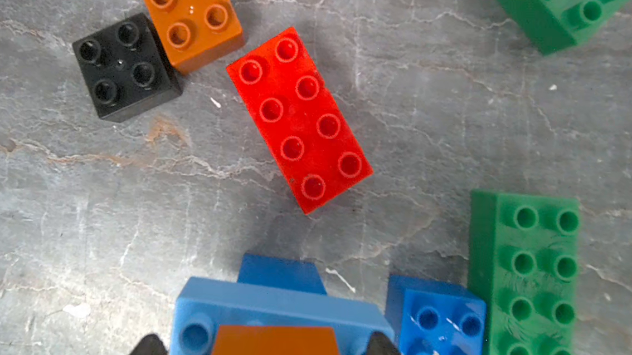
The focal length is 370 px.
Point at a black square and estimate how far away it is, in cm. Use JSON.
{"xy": [129, 75], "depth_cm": 15.0}
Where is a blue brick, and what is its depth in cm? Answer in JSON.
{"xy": [433, 311], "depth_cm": 14.1}
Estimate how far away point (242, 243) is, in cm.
16.6
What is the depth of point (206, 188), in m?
0.167
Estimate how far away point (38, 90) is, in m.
0.169
